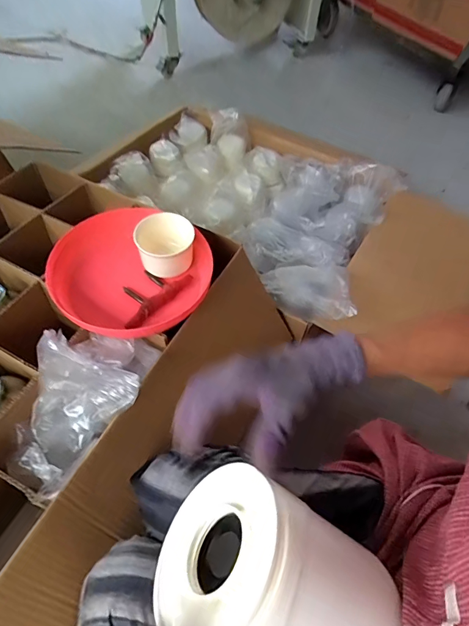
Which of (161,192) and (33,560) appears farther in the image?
(161,192)

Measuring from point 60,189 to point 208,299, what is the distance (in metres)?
0.421

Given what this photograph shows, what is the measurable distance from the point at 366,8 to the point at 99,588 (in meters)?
2.698

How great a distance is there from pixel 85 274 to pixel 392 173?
0.820 m

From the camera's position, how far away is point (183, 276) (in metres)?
0.602

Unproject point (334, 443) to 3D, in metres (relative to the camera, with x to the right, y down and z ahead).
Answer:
(0.185, 0.240, 0.726)

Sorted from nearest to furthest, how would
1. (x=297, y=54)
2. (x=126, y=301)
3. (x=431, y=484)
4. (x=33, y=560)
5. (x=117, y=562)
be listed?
(x=117, y=562) → (x=33, y=560) → (x=431, y=484) → (x=126, y=301) → (x=297, y=54)

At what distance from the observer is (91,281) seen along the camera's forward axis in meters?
0.578

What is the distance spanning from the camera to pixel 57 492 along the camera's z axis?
1.391ft

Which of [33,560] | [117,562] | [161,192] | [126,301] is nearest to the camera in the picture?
[117,562]

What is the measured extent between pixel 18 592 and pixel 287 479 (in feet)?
0.960

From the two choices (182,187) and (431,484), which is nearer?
(431,484)

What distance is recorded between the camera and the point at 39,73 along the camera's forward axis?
6.038 ft

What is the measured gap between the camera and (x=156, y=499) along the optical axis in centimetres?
37.7

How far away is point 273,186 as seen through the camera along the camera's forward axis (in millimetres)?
1124

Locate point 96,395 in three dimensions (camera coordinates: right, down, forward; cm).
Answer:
(-16.3, 9.8, 46.7)

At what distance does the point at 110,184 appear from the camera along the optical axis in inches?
39.58

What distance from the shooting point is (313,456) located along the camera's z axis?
0.723m

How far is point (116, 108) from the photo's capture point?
1832 millimetres

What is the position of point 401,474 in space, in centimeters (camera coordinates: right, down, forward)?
(19.8, 19.1, 46.6)

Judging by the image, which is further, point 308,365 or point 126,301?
point 126,301

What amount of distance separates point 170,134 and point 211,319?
28.89 inches

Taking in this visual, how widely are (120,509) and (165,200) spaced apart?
74.4 centimetres
